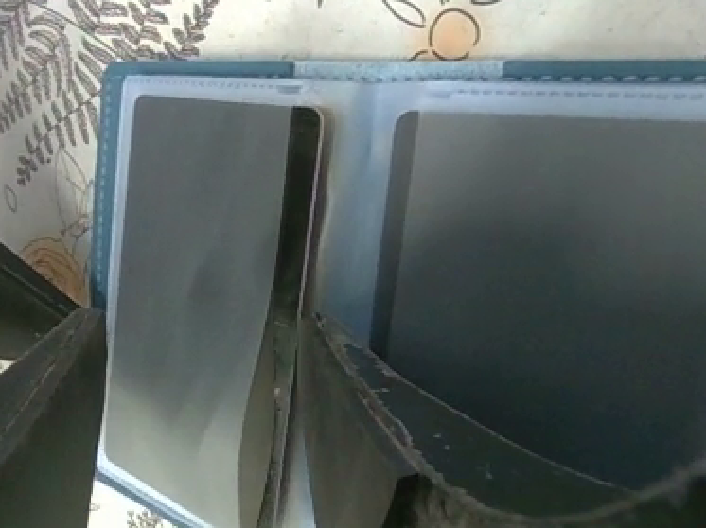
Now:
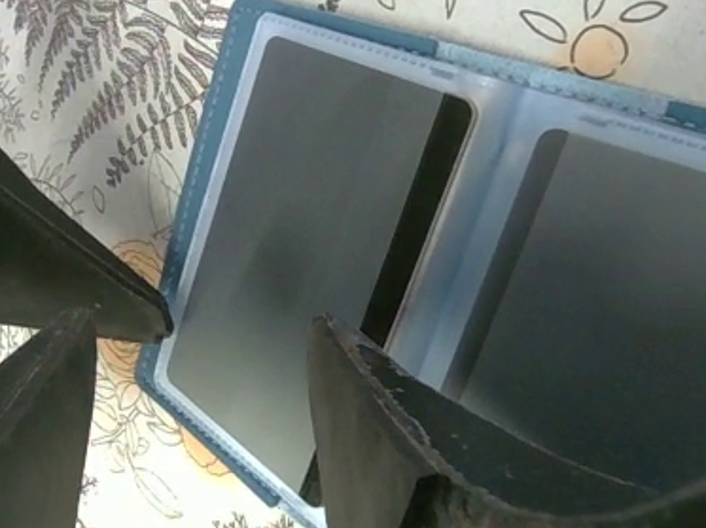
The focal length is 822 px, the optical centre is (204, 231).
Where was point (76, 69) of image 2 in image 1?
out of view
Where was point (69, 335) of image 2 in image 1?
on the gripper
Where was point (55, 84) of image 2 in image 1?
out of view
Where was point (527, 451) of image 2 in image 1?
on the gripper
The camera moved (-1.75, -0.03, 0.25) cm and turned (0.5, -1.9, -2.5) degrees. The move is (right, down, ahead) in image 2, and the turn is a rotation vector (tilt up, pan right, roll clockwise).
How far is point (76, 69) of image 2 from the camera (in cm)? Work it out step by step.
Match in image 1: out of view, so can't triangulate
Depth ≈ 25.2 cm
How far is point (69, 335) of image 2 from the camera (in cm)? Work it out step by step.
Match in image 1: it moves with the camera, so can't triangulate
Depth ≈ 12.8 cm
